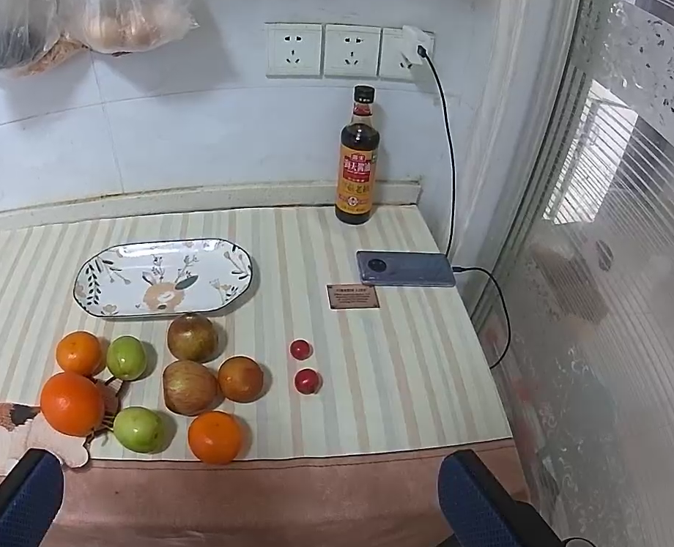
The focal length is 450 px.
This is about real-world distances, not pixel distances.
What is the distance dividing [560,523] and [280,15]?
833 millimetres

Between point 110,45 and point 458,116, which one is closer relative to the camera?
point 110,45

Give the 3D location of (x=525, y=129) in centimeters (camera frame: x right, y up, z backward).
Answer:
(28.7, 21.7, -61.4)

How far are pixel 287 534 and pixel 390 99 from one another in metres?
0.648

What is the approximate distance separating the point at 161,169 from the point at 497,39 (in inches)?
22.97

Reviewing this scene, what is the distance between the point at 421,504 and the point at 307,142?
0.576 m

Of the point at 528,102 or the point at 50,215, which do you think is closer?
the point at 528,102

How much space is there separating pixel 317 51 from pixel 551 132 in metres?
0.360

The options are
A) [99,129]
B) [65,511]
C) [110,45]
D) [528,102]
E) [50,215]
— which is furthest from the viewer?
[50,215]

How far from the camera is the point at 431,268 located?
731 mm

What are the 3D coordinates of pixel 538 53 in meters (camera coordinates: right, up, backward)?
(0.292, 0.308, -0.535)

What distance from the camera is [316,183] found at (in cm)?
80.5

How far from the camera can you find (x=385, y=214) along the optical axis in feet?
2.725

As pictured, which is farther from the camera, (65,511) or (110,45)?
(110,45)

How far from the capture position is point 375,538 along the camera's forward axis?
18.82 inches

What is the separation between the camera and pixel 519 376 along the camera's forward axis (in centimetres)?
69.6

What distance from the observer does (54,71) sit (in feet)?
1.806

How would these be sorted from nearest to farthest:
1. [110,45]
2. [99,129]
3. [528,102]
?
[110,45]
[528,102]
[99,129]

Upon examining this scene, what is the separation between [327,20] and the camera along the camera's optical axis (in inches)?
23.54

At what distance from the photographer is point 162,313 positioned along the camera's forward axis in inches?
23.36

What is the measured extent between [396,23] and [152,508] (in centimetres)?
73.1

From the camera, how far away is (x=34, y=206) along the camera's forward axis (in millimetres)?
709

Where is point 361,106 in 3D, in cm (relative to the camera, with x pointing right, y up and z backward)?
(4.5, 25.5, -66.4)
